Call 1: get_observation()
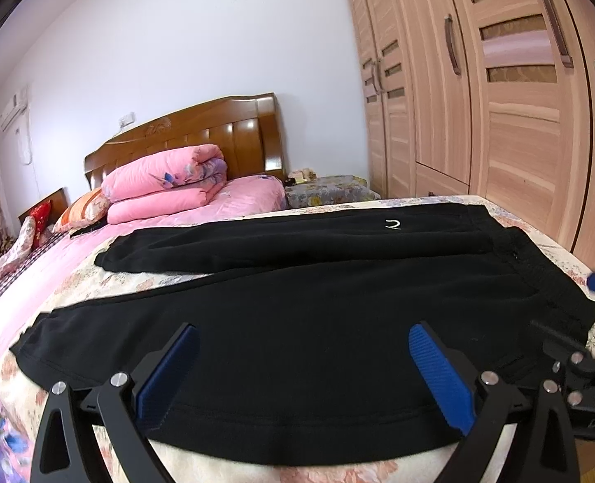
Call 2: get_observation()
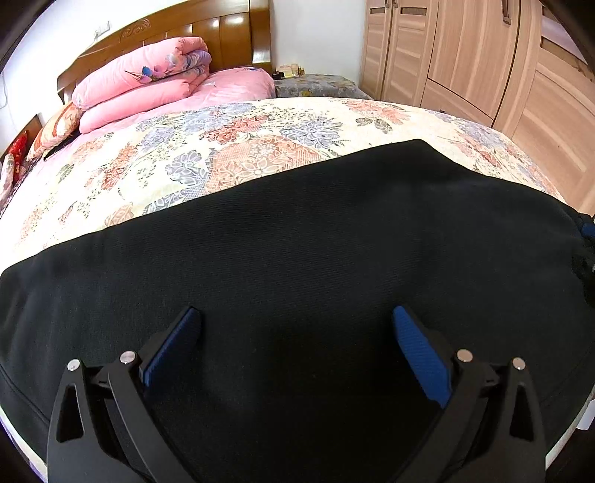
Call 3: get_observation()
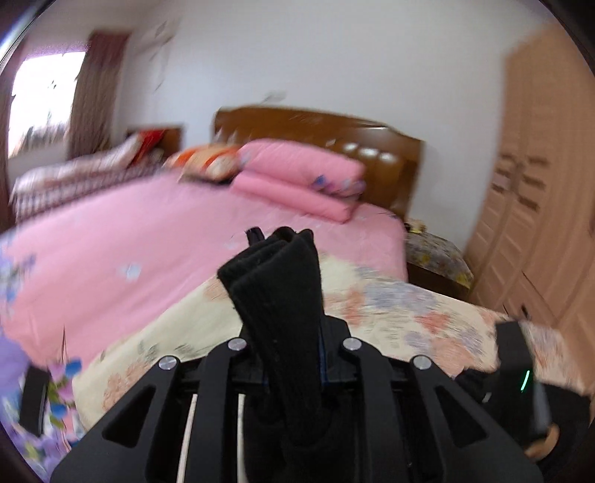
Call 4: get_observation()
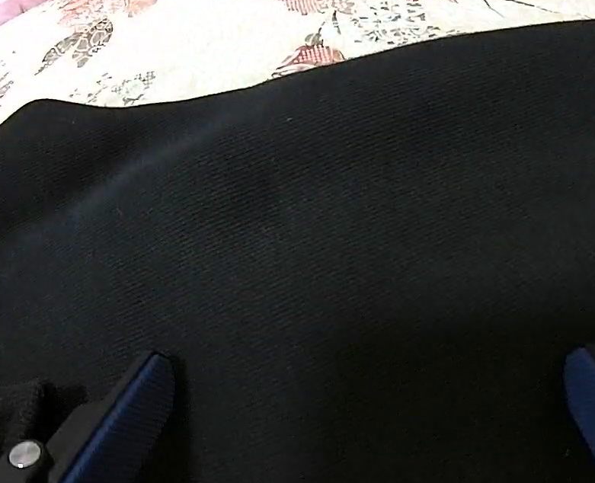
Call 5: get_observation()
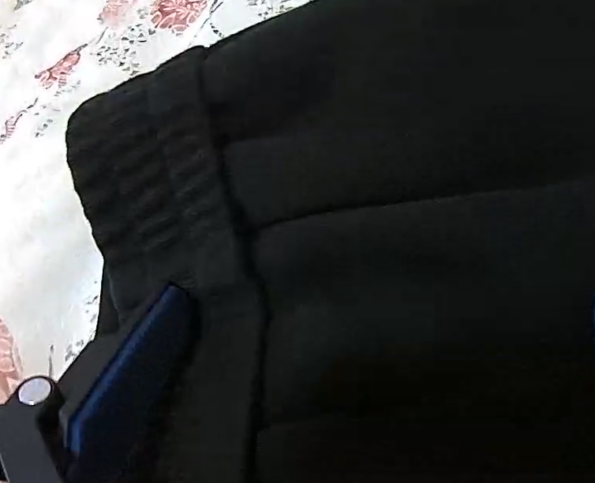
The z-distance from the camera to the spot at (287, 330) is 0.109 metres.
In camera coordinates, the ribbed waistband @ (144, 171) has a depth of 0.123 metres.
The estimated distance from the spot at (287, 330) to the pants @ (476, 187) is 0.056 metres.
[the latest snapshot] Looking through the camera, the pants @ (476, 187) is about 0.112 metres away.
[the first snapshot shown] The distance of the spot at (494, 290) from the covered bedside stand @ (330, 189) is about 1.290 metres.
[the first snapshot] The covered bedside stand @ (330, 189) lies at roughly 1.465 metres from the camera.
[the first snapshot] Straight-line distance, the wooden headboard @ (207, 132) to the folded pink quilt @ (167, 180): 0.632 metres.
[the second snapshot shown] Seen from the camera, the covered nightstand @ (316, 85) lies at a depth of 1.039 metres.
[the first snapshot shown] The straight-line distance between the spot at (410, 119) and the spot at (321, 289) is 0.966 metres.
